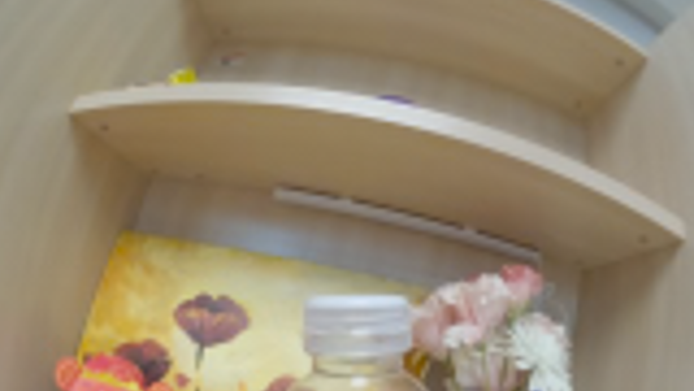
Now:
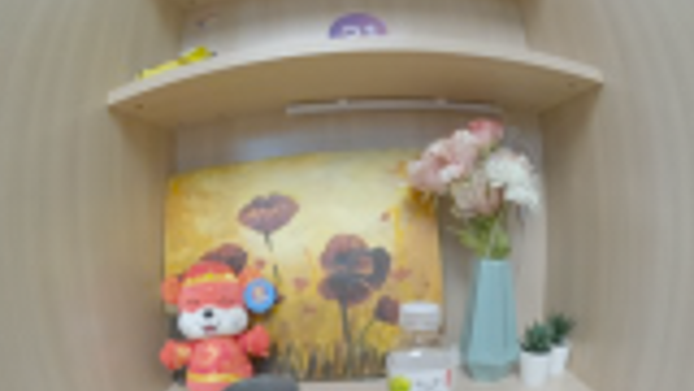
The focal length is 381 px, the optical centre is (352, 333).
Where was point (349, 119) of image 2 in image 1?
[348, 227]
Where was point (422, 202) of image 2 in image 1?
[412, 363]
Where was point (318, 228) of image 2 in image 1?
[265, 360]
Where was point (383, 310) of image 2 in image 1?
out of view
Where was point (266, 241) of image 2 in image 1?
[198, 354]
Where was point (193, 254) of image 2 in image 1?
[114, 337]
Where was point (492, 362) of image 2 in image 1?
out of view
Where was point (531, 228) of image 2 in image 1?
out of view
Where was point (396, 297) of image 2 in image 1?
out of view
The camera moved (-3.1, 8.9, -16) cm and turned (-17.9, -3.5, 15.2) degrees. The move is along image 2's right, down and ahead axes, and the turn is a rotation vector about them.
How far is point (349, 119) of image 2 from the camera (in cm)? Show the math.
In image 1: (348, 227)
Lens distortion: too large to triangulate
Depth ~ 63.4 cm
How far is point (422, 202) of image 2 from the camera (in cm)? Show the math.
In image 1: (412, 363)
Lens distortion: too large to triangulate
Depth ~ 61.4 cm
